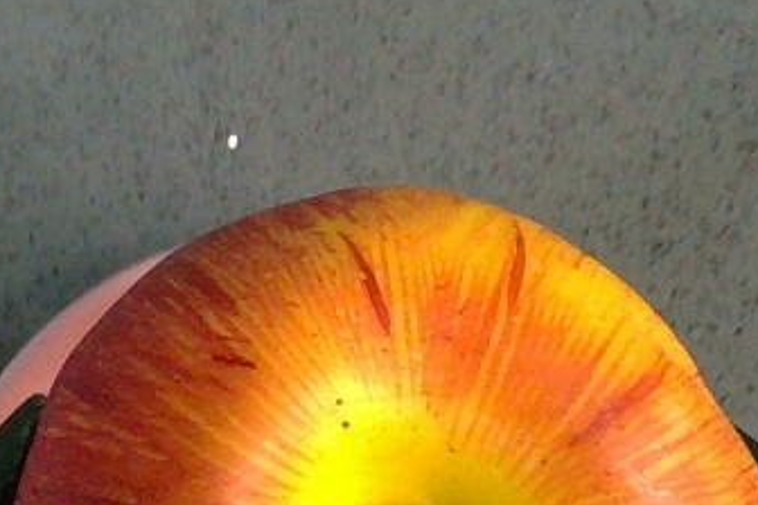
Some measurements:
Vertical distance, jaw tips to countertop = 12.7 centimeters
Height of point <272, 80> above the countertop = 0.0 centimeters
